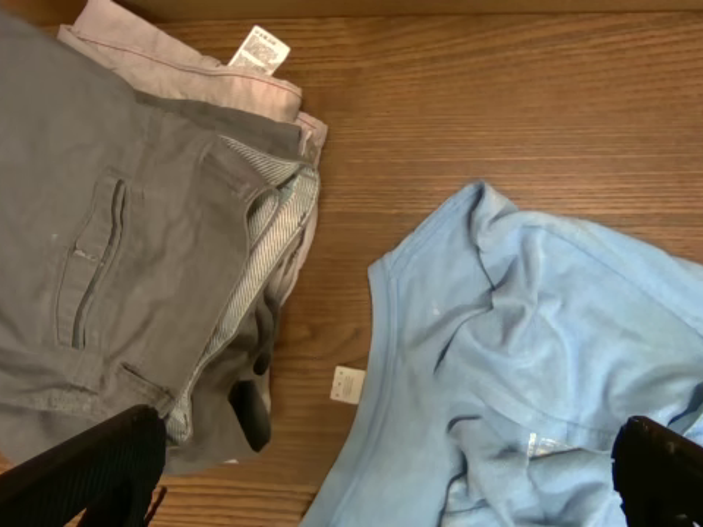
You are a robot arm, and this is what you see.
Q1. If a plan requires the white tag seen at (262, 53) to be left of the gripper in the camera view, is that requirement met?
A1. yes

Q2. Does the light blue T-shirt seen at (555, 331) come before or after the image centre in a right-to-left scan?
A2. before

